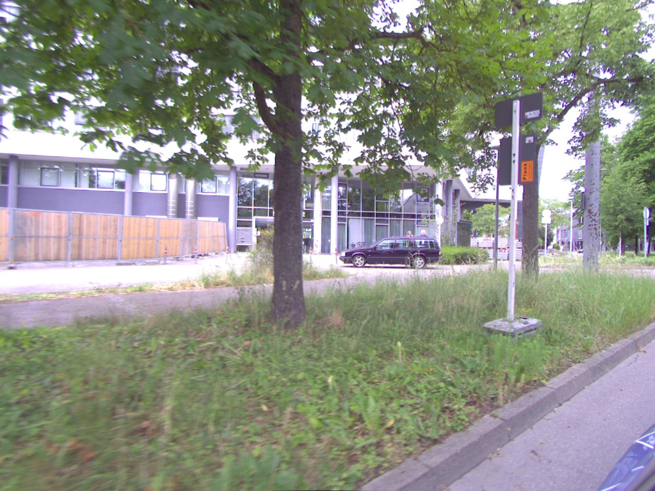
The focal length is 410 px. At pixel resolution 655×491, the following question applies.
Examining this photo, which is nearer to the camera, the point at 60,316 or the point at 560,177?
the point at 60,316

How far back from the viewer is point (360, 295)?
299 inches

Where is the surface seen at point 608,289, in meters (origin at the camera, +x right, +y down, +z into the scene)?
(4.77, 0.71, 6.99)

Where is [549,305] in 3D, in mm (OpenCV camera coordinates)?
(3296, 855, 6078)

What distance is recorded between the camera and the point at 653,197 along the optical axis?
24.2m

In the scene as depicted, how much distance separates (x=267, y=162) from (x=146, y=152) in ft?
90.3

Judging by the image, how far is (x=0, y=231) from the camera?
48.7ft

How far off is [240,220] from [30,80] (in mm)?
38134

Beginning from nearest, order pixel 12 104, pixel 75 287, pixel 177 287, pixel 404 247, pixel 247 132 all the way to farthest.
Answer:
1. pixel 247 132
2. pixel 12 104
3. pixel 177 287
4. pixel 75 287
5. pixel 404 247

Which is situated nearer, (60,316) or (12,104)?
(12,104)

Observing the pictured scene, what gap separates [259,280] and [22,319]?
3949 mm

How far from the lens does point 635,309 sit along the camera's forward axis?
6.33 m

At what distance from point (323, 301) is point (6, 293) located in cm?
777

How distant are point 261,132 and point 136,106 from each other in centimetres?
108

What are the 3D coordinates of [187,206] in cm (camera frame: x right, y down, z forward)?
(-1042, -280, 3012)

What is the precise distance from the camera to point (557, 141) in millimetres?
7610

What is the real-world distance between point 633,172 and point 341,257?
64.2ft

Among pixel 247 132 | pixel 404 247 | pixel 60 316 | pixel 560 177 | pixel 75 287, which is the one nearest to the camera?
pixel 247 132

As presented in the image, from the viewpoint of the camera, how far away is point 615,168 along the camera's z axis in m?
25.0

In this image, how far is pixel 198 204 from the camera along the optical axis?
31.4 metres

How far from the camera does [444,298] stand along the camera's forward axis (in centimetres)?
670

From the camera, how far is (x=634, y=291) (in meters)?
6.99
